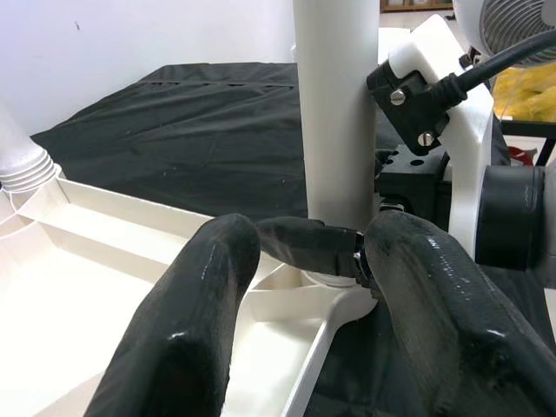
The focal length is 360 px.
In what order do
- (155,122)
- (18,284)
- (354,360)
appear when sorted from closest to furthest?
(354,360) < (18,284) < (155,122)

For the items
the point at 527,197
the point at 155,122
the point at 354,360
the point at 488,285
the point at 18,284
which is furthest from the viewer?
the point at 155,122

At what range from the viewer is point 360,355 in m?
0.199

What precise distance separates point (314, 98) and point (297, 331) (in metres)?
0.128

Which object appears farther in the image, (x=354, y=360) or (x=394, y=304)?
(x=354, y=360)

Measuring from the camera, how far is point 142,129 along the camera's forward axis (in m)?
0.523

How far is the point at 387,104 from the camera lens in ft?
0.442

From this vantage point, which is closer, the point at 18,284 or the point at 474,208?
the point at 474,208

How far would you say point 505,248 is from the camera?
0.134m

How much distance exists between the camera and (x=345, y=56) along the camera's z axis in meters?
0.143

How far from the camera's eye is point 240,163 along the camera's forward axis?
390 millimetres

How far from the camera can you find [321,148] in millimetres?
167

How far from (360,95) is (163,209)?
7.19 inches

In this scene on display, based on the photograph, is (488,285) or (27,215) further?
(27,215)

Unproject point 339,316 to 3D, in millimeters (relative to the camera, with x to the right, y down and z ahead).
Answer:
(33, 61, 199)

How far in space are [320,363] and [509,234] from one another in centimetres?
11.1

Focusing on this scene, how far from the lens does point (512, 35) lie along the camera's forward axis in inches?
18.22

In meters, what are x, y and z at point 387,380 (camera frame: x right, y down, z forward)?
(0.056, 0.091, 0.185)

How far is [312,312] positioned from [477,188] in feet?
0.372

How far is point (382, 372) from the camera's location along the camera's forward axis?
0.617 feet

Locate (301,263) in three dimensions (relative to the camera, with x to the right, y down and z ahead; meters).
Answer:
(0.010, 0.027, 0.171)

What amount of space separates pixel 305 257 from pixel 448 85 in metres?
0.092

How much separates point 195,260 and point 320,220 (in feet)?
0.374
